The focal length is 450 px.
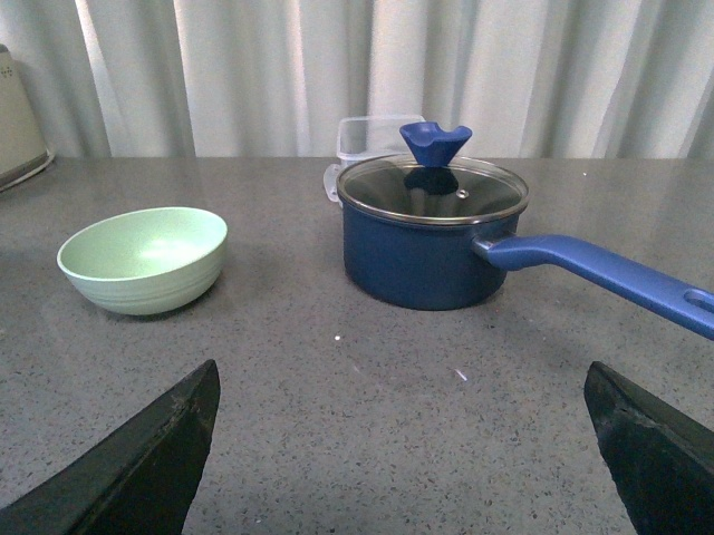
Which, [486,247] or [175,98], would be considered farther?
[175,98]

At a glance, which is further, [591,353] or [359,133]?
[359,133]

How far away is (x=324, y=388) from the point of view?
0.307m

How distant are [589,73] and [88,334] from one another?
2.631ft

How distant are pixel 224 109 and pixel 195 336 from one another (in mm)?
514

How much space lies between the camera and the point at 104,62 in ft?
2.277

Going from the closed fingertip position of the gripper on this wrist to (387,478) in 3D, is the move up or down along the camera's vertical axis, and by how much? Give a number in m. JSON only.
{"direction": "down", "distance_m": 0.093}

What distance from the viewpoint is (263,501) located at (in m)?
0.237

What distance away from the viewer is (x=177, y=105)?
0.764 m

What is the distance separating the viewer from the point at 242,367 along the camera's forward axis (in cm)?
32.4

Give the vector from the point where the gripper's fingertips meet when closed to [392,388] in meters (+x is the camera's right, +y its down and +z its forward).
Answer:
(0.016, 0.057, 0.206)

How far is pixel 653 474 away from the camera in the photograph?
80 mm

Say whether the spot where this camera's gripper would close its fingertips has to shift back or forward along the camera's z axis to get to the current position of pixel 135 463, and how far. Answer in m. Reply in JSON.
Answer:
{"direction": "back", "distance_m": 0.032}

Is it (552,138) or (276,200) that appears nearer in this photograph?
(276,200)

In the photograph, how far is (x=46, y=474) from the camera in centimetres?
25.0

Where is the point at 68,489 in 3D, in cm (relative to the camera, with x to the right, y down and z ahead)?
(-4.1, 3.1, 6.3)

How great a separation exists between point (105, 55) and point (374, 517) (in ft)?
2.524

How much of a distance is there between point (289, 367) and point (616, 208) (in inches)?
19.59

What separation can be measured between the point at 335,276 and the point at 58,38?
64.8 cm

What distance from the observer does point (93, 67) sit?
2.301ft

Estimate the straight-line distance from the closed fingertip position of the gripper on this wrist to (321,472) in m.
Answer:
0.179

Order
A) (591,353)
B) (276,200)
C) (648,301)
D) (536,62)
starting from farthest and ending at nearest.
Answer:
(536,62), (276,200), (591,353), (648,301)

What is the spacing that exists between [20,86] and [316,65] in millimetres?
461

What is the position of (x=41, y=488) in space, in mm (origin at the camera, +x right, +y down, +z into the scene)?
(-45, 31, 63)

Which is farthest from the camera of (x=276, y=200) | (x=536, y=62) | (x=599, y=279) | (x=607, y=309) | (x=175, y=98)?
(x=175, y=98)

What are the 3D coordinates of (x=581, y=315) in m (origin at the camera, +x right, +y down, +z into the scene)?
(0.192, 0.037, 0.378)

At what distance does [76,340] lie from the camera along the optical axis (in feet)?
1.146
